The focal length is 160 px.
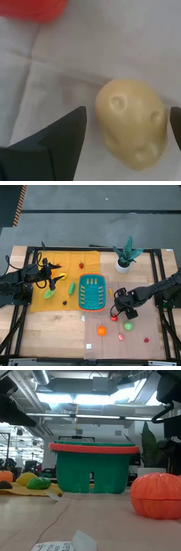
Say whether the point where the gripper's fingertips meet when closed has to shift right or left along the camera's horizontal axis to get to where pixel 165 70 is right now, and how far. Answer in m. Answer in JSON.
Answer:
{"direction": "right", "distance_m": 0.031}

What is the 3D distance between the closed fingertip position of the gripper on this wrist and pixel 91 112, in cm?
2.5

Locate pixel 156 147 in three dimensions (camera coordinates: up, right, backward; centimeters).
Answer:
(-3.6, 4.0, -9.7)

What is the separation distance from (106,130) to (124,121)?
0.014m

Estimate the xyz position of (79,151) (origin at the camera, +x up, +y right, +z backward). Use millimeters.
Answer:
(-38, -7, -104)

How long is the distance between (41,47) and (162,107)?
86mm

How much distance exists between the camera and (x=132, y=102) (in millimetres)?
93

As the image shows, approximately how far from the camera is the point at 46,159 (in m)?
0.065

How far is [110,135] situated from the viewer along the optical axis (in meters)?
0.101

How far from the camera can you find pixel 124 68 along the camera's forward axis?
0.113 m

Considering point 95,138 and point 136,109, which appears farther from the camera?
point 95,138

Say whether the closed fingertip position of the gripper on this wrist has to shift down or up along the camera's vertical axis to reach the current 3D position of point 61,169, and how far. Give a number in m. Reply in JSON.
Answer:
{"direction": "down", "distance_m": 0.018}

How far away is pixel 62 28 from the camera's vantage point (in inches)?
4.23

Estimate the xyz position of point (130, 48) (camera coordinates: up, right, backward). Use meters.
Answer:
(0.029, 0.028, -0.111)

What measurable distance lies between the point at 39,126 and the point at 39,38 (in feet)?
0.192

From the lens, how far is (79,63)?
4.39 inches

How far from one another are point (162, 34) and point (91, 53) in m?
0.051

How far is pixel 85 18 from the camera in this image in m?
0.107

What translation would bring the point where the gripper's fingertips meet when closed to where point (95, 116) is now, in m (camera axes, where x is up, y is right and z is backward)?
(0.000, -0.020, -0.012)

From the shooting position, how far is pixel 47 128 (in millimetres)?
76

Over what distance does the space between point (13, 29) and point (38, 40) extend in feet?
0.052

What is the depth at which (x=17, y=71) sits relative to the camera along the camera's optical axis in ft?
0.366

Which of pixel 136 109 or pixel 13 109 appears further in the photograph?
pixel 13 109

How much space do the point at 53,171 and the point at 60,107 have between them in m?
0.051

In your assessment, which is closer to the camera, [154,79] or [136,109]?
[136,109]
